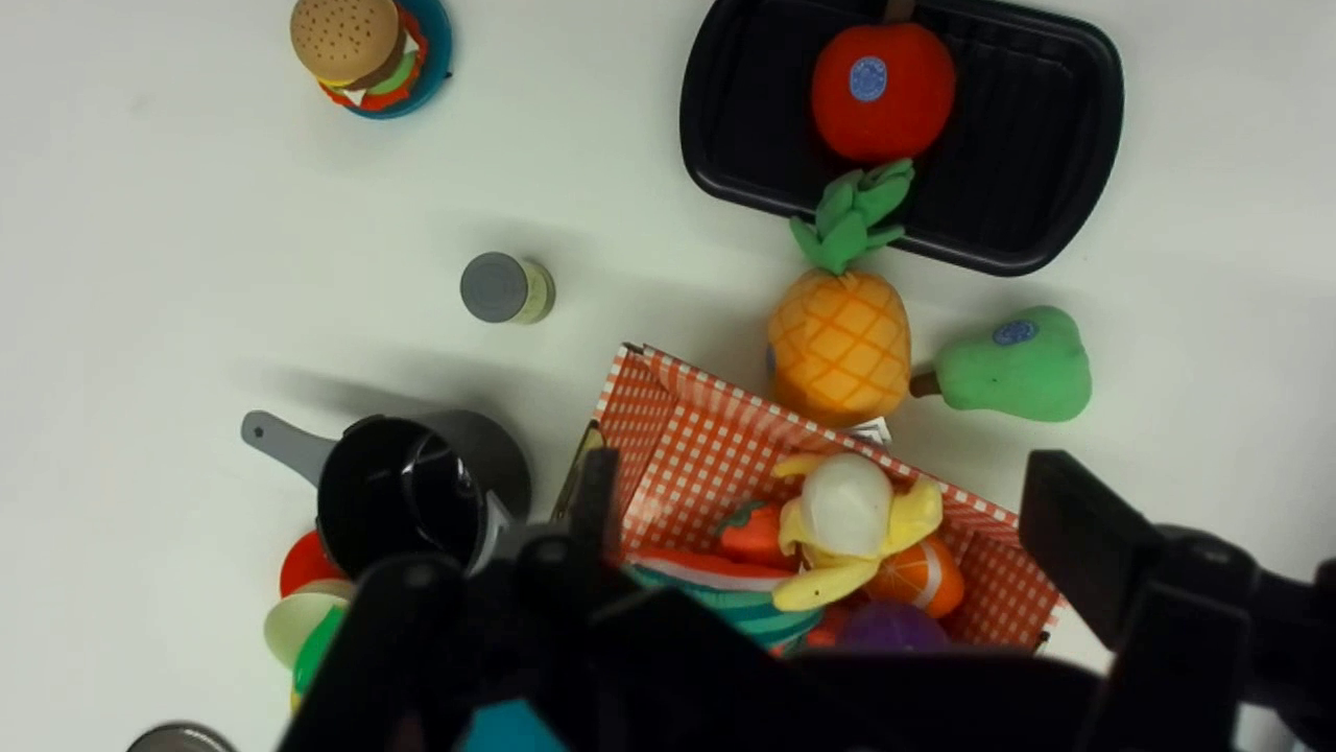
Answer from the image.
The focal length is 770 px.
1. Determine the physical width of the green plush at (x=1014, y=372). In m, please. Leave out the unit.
0.055
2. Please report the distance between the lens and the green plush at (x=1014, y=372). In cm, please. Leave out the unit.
43.0
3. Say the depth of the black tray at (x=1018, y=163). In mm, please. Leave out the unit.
467
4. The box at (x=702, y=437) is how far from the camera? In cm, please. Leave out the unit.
50.3
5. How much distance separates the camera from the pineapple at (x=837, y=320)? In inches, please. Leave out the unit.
16.5
